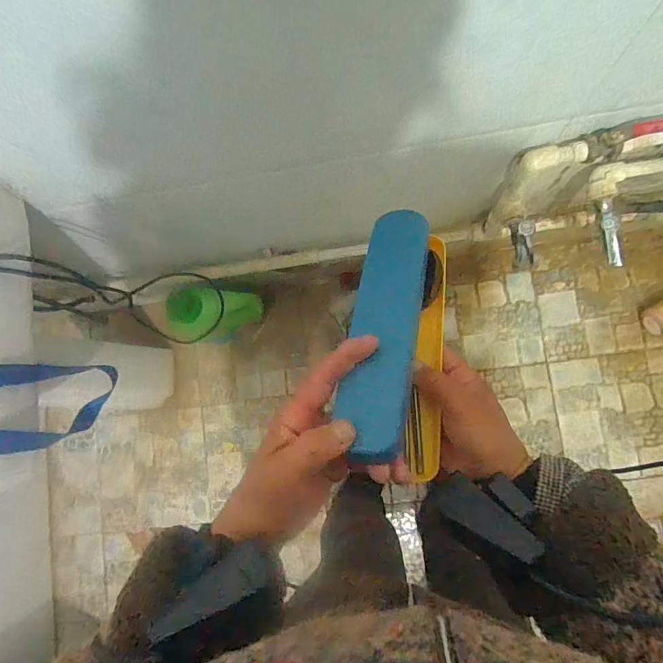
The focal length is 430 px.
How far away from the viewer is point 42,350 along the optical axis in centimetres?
111.8

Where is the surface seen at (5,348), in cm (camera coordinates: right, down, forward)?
(-35.9, 1.8, 46.9)

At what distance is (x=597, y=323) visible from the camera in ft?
3.572

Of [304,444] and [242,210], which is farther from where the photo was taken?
[242,210]

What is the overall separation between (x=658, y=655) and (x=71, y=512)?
4.228 ft

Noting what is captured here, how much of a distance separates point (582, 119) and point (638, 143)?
3.20 inches

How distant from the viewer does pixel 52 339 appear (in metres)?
1.136

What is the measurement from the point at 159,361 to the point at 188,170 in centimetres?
58.6

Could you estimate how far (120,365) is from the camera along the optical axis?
43.70 inches

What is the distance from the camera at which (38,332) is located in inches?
43.23

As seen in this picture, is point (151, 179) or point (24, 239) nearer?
point (24, 239)

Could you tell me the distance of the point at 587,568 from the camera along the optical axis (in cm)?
24.2

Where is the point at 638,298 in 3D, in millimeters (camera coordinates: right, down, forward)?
(793, -85, 1101)

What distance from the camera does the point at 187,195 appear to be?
0.730 metres

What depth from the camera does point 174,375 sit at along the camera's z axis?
1.138 meters

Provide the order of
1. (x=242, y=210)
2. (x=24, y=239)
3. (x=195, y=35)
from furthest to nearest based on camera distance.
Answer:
(x=242, y=210), (x=195, y=35), (x=24, y=239)

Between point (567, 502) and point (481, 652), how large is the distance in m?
0.135

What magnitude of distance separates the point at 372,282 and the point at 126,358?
984 mm

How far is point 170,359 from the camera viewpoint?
1.130 metres

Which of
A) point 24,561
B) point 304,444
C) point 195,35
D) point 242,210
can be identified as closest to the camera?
point 304,444

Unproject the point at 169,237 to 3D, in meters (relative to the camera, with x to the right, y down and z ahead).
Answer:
(-0.282, -0.164, 0.743)

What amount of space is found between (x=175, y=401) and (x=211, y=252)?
20.21 inches

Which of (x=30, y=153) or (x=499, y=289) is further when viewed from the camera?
(x=499, y=289)
